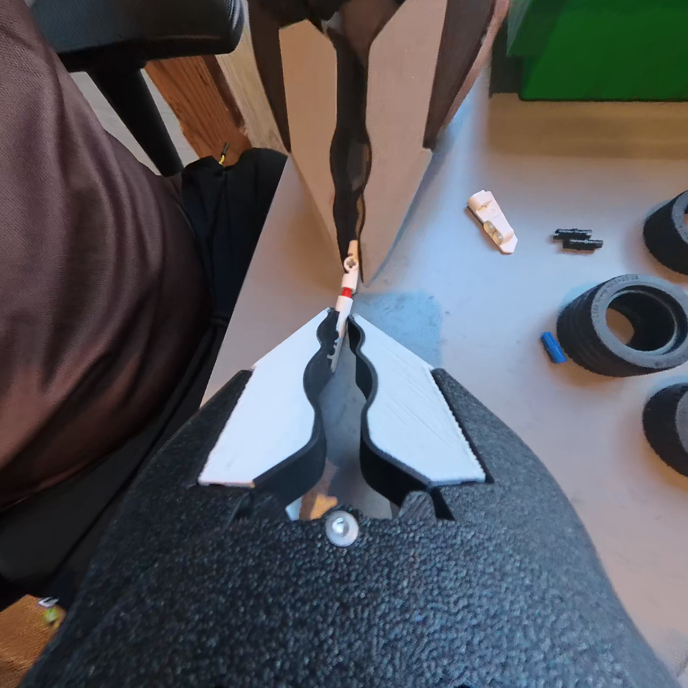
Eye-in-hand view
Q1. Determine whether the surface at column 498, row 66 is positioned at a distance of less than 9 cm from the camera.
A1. No.

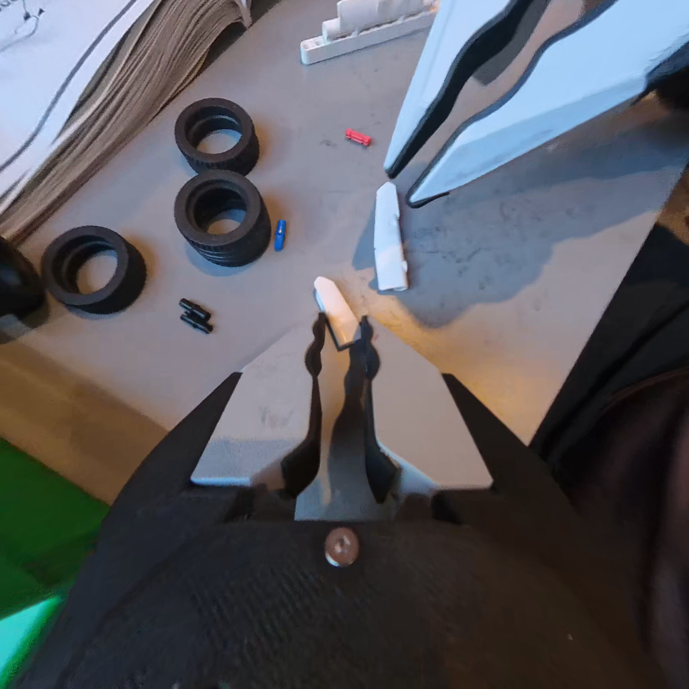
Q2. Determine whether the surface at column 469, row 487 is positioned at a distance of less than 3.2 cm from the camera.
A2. No.

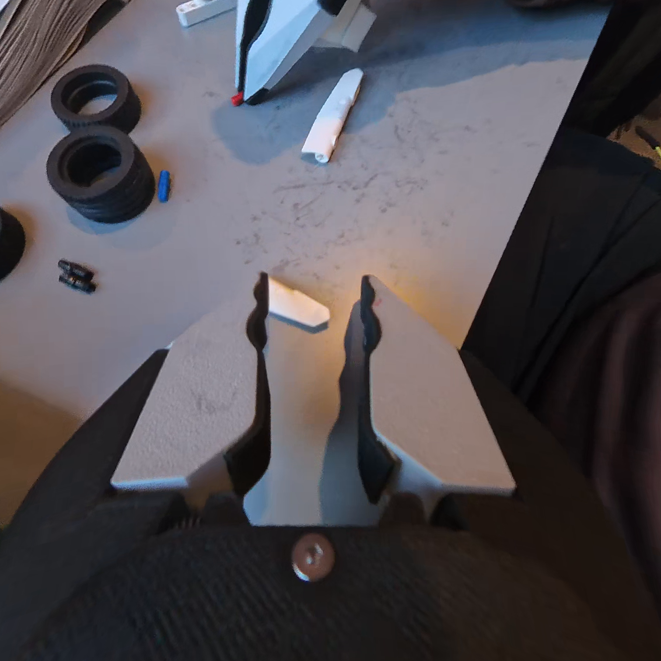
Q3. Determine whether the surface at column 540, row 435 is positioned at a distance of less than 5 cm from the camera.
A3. No.

